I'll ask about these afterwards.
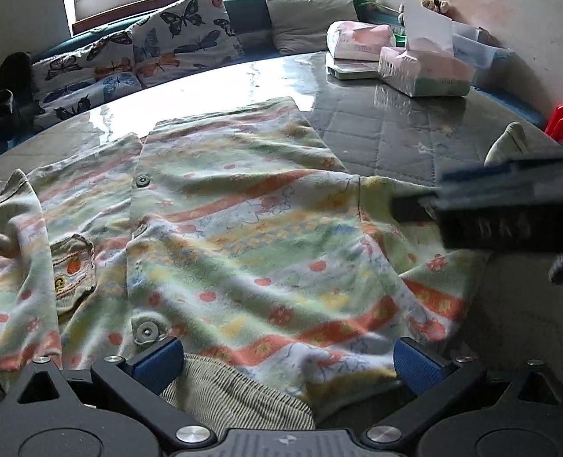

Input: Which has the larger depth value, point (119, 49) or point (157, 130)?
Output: point (119, 49)
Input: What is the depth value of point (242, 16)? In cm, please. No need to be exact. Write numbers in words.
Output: one hundred sixty-four centimetres
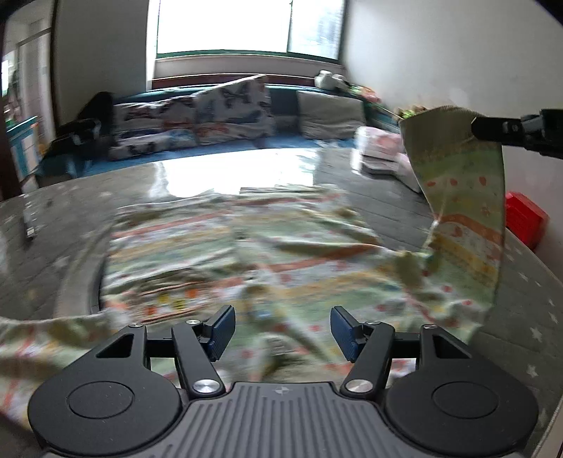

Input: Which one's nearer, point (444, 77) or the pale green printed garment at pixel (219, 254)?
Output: the pale green printed garment at pixel (219, 254)
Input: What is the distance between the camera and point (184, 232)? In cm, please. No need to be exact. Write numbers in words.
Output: thirty-one centimetres
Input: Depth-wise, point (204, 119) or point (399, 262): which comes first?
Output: point (399, 262)
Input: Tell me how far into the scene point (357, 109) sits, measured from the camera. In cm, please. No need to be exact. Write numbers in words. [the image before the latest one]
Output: thirty-six centimetres
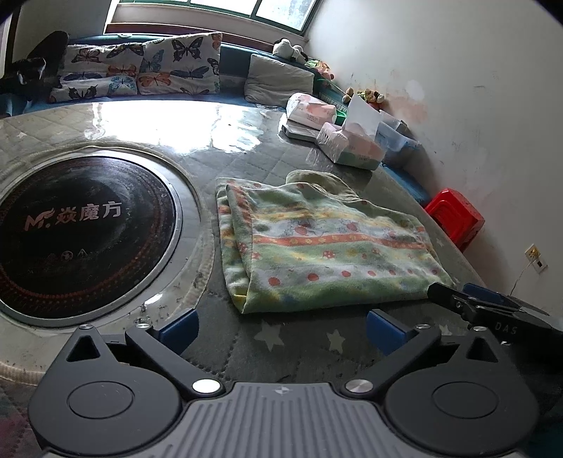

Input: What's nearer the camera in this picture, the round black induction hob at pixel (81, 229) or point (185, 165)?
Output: the round black induction hob at pixel (81, 229)
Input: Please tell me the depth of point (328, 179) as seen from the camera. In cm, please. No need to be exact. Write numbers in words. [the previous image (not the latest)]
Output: forty-seven centimetres
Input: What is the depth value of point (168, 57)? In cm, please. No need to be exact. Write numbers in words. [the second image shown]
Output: one hundred eighty-four centimetres
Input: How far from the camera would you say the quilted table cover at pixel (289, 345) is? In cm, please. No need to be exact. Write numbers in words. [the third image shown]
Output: nineteen centimetres
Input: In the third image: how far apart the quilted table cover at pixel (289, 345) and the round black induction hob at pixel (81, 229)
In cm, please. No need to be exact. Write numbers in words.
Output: twenty-one centimetres
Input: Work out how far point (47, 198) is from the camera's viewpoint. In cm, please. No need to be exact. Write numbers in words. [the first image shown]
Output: twenty-seven centimetres
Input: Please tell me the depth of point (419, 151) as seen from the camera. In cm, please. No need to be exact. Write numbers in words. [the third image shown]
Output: one hundred sixty-one centimetres
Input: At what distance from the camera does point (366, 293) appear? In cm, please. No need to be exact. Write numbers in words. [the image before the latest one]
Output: twenty-five centimetres
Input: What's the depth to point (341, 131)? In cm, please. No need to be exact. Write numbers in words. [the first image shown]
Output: thirty-two centimetres
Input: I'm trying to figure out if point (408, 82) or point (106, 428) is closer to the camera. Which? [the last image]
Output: point (106, 428)
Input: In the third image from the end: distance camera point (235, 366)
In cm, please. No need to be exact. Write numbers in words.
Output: fourteen centimetres
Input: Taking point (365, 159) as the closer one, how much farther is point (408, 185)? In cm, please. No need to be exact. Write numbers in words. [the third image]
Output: one hundred three centimetres
